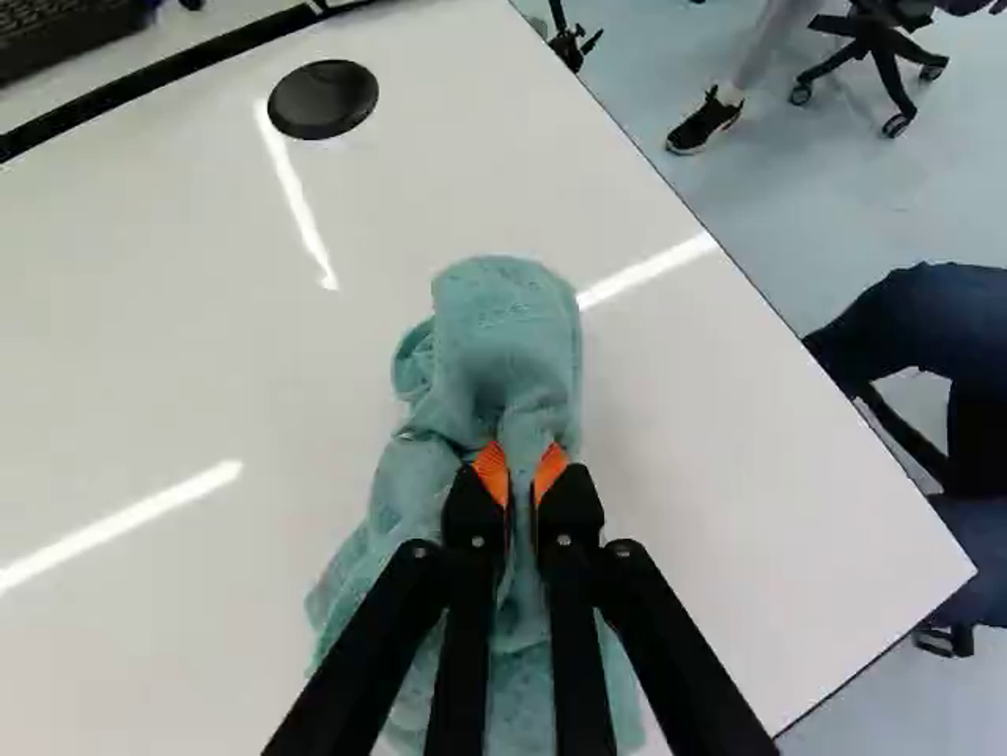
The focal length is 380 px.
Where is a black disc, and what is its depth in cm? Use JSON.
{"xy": [321, 100], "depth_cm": 29.6}
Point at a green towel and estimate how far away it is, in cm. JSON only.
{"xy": [504, 325], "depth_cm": 15.1}
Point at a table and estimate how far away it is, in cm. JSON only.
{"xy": [175, 345], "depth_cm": 23.6}
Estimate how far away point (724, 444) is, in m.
0.215
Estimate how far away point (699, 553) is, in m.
0.198
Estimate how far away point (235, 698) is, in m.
0.175
